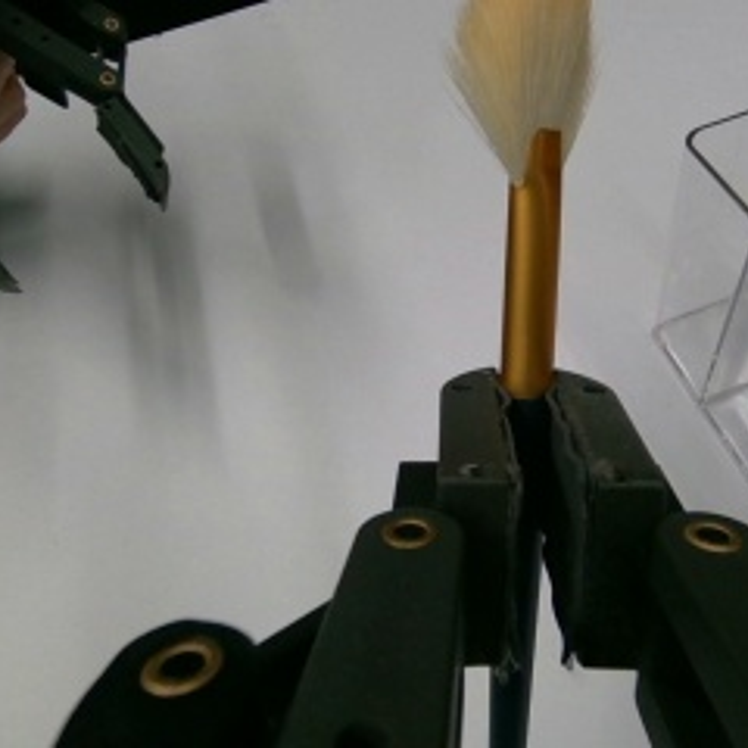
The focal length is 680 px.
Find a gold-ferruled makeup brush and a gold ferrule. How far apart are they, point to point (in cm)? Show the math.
Gold-ferruled makeup brush: pixel (522, 54), depth ≈ 8.7 cm
Gold ferrule: pixel (534, 194), depth ≈ 9.1 cm
Difference in the image plane ≈ 1.7 cm
Depth difference = 9.1 - 8.7 = 0.4 cm
Straight-line distance = √(difference in the image plane² + depth difference²) = √(1.7² + 0.4²) = 1.7 cm
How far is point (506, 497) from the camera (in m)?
0.074
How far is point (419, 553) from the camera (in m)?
0.067
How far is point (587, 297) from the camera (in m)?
0.306
